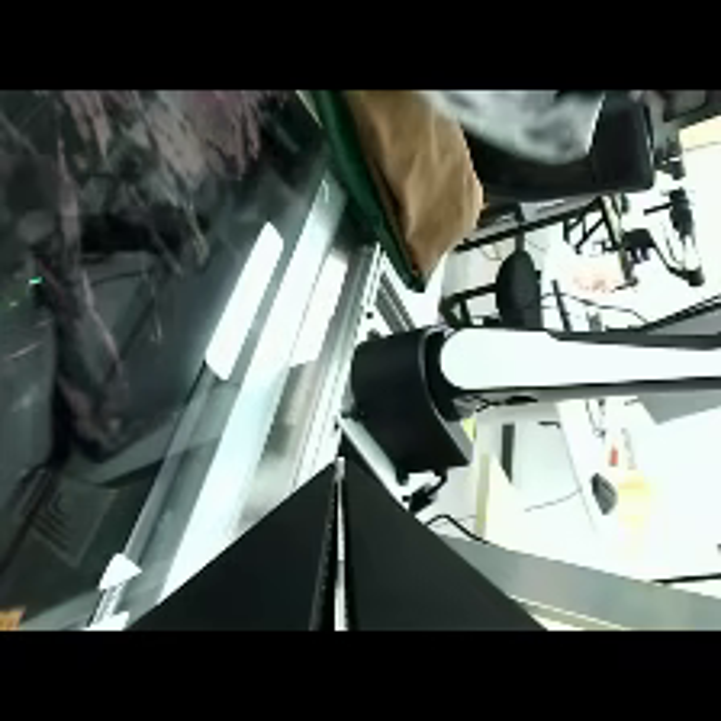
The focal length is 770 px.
Question: From the camera's point of view, how much farther is the spot at (374, 210) than the spot at (107, 217)?
a: 15.3 centimetres b: 7.3 centimetres c: 32.3 centimetres
Answer: c: 32.3 centimetres

Question: So how far away from us is the spot at (172, 587) in this picture?
a: 98.0 centimetres b: 48.0 centimetres
Answer: b: 48.0 centimetres

Question: Check whether the distance from the camera to the spot at (584, 175) exceeds 200 centimetres.
a: Yes b: No
Answer: b: No

Question: camera to the spot at (197, 281) longer than camera to the spot at (442, 484)?
a: No b: Yes
Answer: a: No

